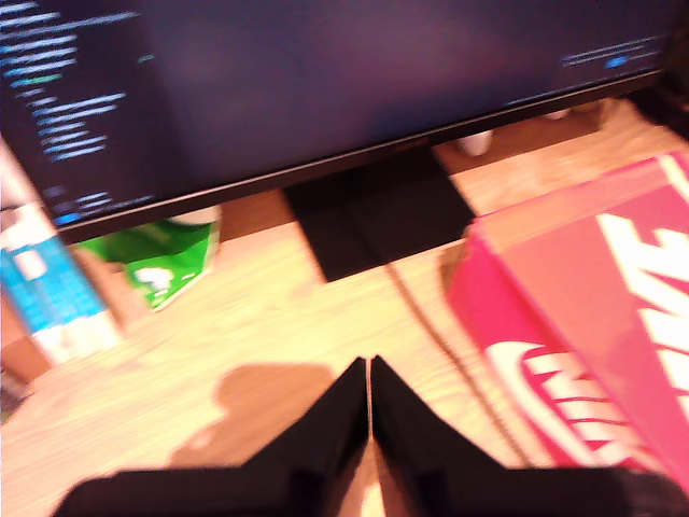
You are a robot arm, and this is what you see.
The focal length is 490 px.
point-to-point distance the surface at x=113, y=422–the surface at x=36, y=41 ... 28 centimeters
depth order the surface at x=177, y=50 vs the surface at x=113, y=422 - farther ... the surface at x=113, y=422
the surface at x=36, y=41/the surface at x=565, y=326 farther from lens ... the surface at x=565, y=326
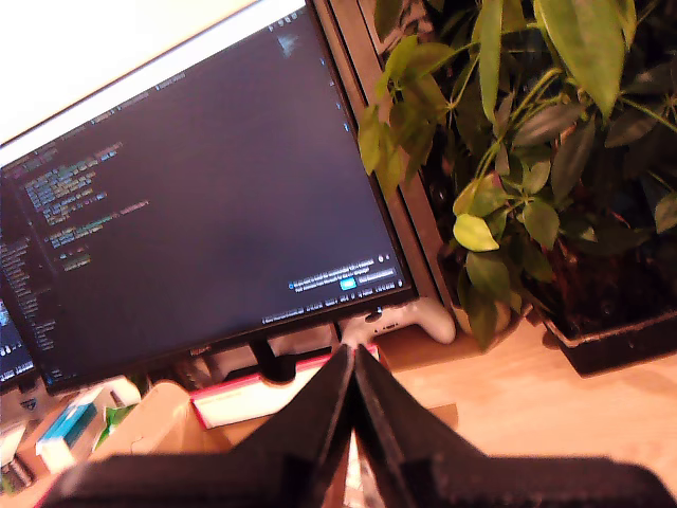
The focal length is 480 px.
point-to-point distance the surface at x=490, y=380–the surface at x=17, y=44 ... 64 centimeters
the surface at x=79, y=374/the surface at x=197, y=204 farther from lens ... the surface at x=79, y=374
